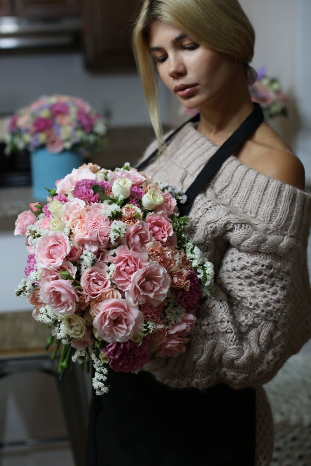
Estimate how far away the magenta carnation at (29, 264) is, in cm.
78.0
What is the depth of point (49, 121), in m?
1.80
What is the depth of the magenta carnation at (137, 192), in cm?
81.4
